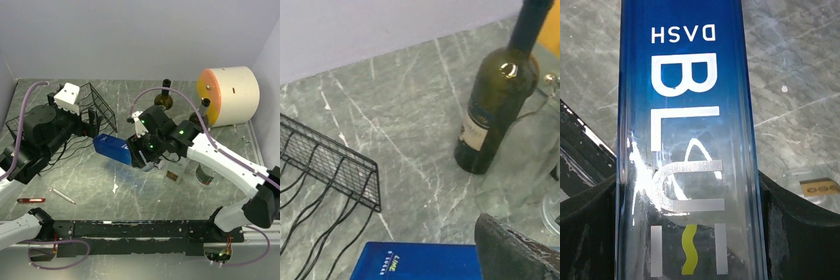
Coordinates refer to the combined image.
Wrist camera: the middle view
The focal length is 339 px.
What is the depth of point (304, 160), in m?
0.567
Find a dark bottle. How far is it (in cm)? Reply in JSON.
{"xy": [500, 88], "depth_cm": 40.1}
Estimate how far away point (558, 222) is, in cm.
48.0
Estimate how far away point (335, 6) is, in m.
0.577
